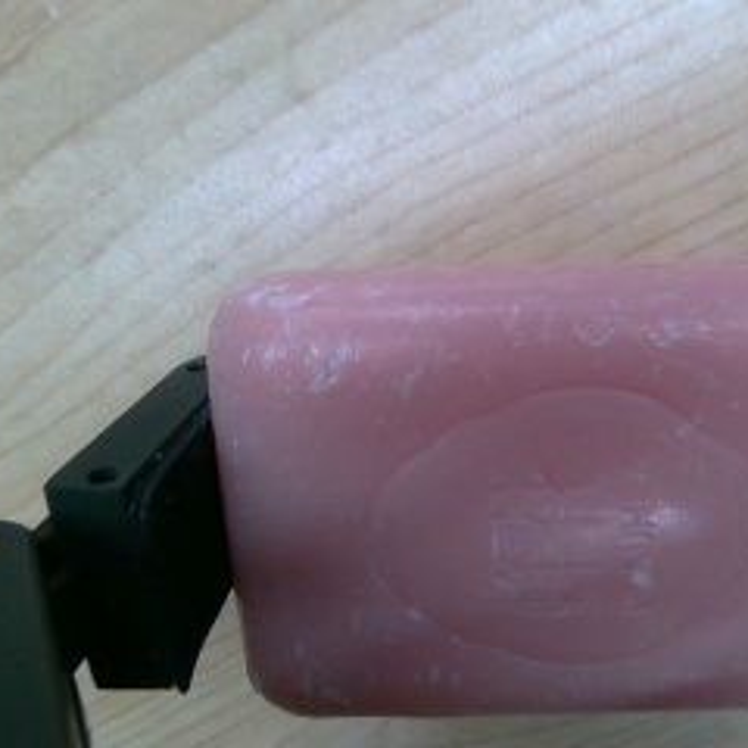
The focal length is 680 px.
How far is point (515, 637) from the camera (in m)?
0.08
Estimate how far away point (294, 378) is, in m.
0.07
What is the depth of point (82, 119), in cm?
10.7
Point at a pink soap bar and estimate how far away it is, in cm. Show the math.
Pixel: (571, 459)
Opposite edges: (566, 265), (577, 708)
Size in pixels = √((577 - 566)² + (708 - 265)²) = 443 px
True size ≈ 5.1 cm
Depth = focal length × true size / size in pixels = 680 × 5.1 / 443 = 7.8 cm
